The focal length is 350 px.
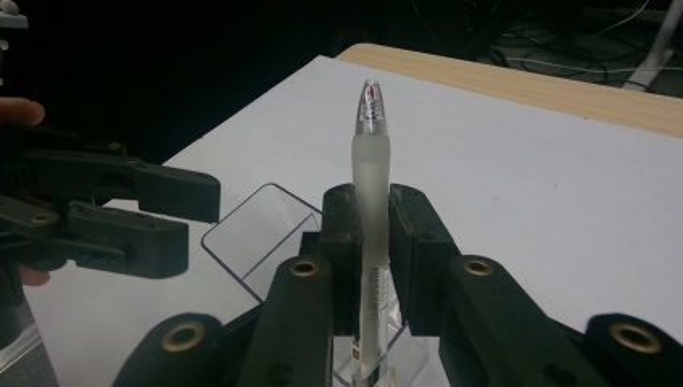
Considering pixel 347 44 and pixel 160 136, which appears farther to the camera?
pixel 347 44

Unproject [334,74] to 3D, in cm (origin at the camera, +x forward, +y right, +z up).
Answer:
(53.7, -1.0, 18.1)

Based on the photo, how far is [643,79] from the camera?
116.8 cm

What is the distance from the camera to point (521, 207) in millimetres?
300

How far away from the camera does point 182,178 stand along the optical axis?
159mm

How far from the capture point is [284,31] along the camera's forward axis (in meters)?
1.208

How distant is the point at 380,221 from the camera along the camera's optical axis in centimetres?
8.7

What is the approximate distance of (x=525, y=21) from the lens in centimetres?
153.1

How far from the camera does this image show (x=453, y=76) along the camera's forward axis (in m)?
0.485

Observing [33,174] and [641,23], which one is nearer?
[33,174]

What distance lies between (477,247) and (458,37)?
1348 millimetres

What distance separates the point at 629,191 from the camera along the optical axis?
286mm

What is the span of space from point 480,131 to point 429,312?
0.340 m

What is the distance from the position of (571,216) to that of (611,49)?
1459 millimetres

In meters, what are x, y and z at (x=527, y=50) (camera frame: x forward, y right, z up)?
(1.429, 0.767, 0.585)

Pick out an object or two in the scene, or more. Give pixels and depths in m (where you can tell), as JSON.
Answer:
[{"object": "box", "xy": [258, 234]}, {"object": "pen", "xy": [371, 162], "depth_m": 0.083}]

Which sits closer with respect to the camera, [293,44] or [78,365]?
[78,365]

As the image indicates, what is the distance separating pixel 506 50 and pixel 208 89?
1211 mm
